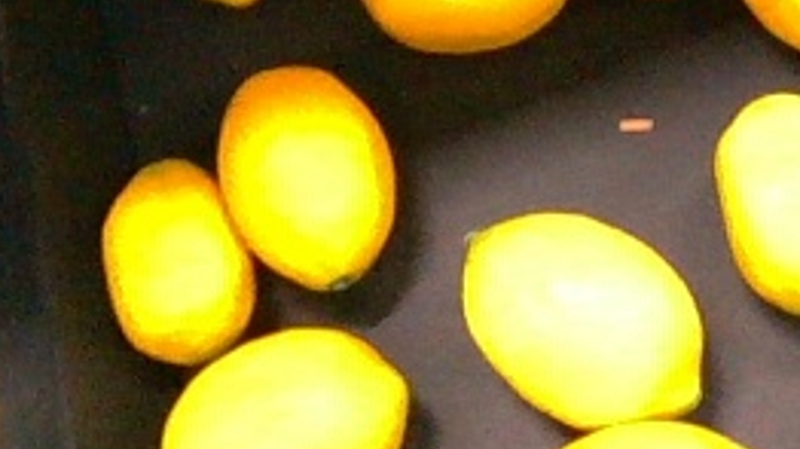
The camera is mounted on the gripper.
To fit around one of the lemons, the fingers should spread 78 mm.
